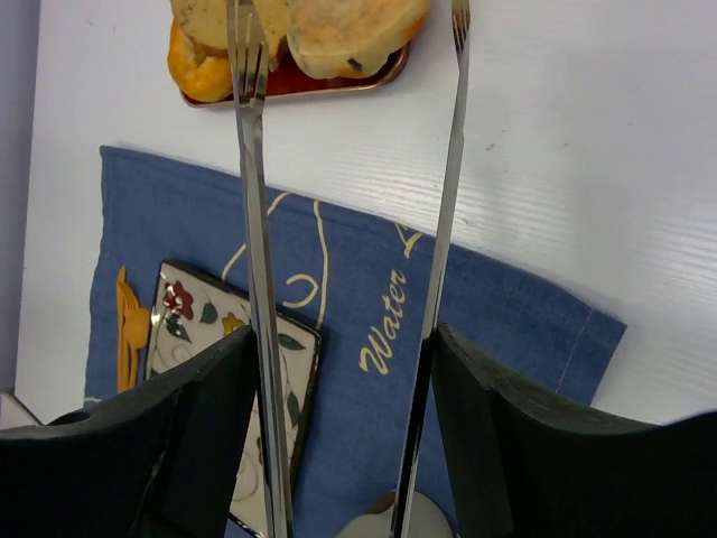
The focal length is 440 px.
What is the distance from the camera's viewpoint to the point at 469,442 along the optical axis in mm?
92

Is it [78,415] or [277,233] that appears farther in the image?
[277,233]

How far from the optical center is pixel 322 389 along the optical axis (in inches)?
14.06

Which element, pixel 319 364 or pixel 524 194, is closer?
pixel 524 194

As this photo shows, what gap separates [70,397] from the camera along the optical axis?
1.955 feet

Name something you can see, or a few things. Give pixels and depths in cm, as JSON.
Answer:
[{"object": "bread", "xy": [347, 34], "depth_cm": 27.0}]

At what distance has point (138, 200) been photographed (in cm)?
47.4

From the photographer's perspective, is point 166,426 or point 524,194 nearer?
point 166,426

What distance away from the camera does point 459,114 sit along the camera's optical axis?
288mm

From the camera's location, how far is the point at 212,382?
9.8 cm

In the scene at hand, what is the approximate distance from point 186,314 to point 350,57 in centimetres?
29.1

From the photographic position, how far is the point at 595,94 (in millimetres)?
250

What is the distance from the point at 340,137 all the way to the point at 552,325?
0.204m

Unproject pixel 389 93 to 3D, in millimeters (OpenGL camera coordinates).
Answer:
(21, 129, -318)

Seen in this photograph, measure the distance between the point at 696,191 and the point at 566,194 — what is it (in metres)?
0.063

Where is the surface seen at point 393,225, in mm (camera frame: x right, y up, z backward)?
(23, 33, -315)

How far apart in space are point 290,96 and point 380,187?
0.344 ft

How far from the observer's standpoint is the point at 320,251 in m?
0.353
